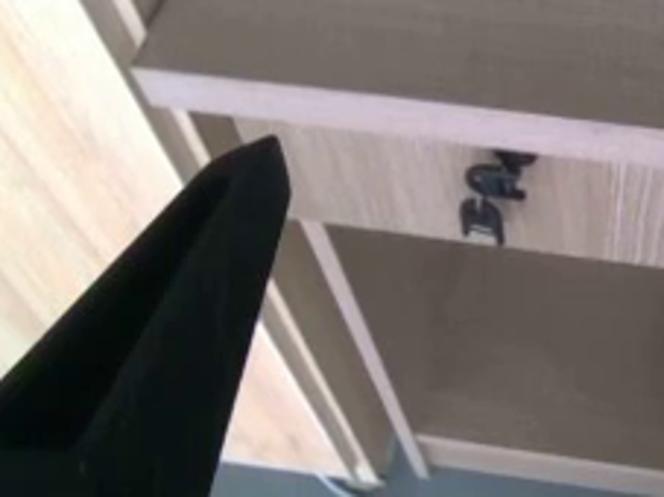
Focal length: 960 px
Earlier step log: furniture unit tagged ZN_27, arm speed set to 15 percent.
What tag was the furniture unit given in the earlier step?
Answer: ZN_27
distance camera point (308, 27)
No need to be exact. Reply in plain English.
Answer: 18 in or so.
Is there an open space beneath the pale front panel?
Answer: Yes, there is an open space below the panel.
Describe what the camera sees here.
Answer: A piece of wood-look furniture is seen at a tilt, with a grey-brown top, a pale front panel and an open space below it. A small dark key-like item hangs from the front panel. A black gripper finger reaches in from the lower left.
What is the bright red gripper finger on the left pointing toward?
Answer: The gripper finger is black, not red, and it points up toward the pale front panel.
